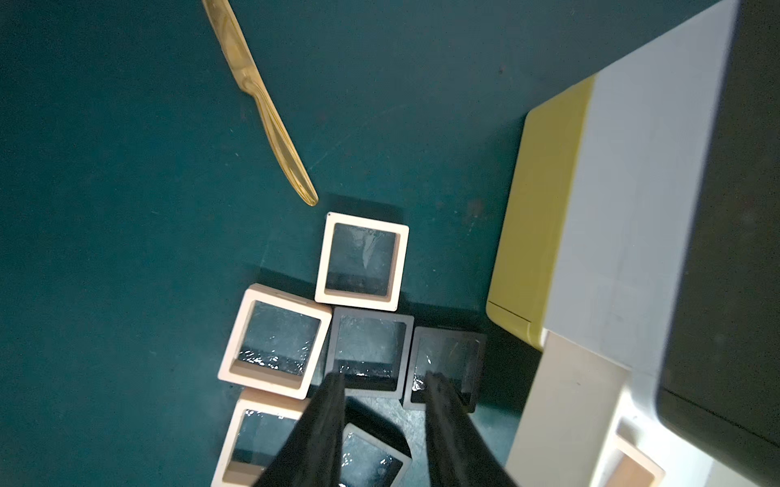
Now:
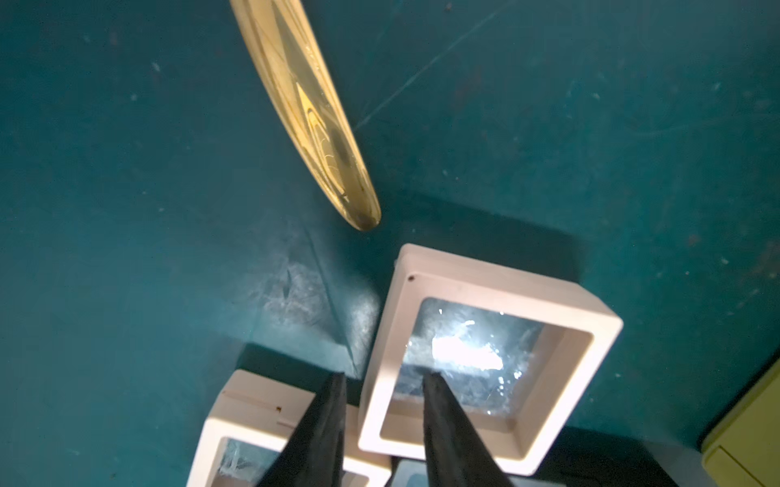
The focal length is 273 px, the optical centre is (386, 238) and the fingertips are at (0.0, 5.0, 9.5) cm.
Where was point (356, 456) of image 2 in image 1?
[313, 306]
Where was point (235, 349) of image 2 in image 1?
[256, 271]
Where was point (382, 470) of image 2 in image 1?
[326, 313]
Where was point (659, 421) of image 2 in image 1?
[463, 296]
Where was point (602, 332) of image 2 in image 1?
[403, 234]
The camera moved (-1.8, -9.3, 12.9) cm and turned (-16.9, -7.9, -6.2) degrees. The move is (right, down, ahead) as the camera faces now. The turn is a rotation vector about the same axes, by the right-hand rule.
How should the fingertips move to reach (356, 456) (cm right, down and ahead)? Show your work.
Match in image 1: (313, 306)
Lens distortion: small
Without the rotation = (313, 306) rotated by (16.9, 7.9, 6.2) degrees = (351, 218)
Parallax in y = 218 − 456 = -238 px
Pixels from centre = 218 − 238 = -20 px
Depth = (focal length × move down − pixels from centre × move ahead) / parallax = (273 × (-9.3) − (-20) × 12.9) / (-238) = (-2538.9 − (-258)) / (-238) = -2280.9 / (-238) = 9.6 cm
Right of the camera ≈ -1.1 cm
Down from the camera ≈ 7.2 cm
From the fingertips = (right, down, depth) − fingertips = (-1.1, 7.2, 9.6) − (0.0, 5.0, 9.5) = (-1.1, 2.2, 0.1) cm
If I closed now, would that point be between the fingertips? no
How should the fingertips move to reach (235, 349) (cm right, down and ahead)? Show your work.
Match in image 1: (256, 271)
Lens distortion: small
Without the rotation = (256, 271) rotated by (16.9, 7.9, 6.2) degrees = (300, 178)
Parallax in y = 178 − 349 = -171 px
Pixels from centre = 178 − 238 = -60 px
Depth = (focal length × move down − pixels from centre × move ahead) / parallax = (273 × (-9.3) − (-60) × 12.9) / (-171) = (-2538.9 − (-774)) / (-171) = -1764.9 / (-171) = 10.3 cm
Right of the camera ≈ -5.7 cm
Down from the camera ≈ 4.0 cm
From the fingertips = (right, down, depth) − fingertips = (-5.7, 4.0, 10.3) − (0.0, 5.0, 9.5) = (-5.7, -1.0, 0.8) cm
If I closed now, would that point be between the fingertips? no
